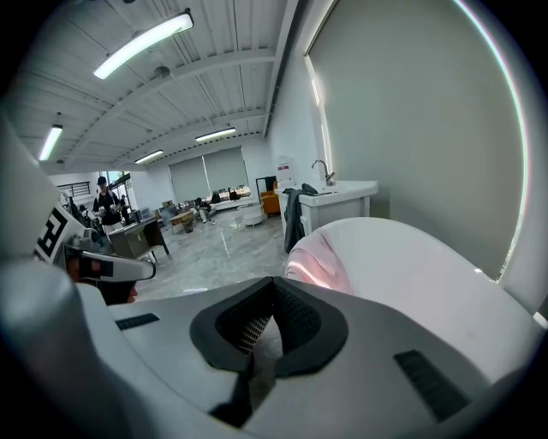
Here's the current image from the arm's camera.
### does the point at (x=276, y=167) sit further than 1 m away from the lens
Yes

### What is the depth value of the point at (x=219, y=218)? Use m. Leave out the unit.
4.04

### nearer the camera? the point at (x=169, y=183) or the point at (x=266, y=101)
point at (x=266, y=101)

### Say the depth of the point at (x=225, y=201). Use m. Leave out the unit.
4.79

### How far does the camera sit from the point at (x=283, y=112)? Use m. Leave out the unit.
2.11

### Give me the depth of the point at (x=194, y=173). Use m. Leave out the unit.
4.26

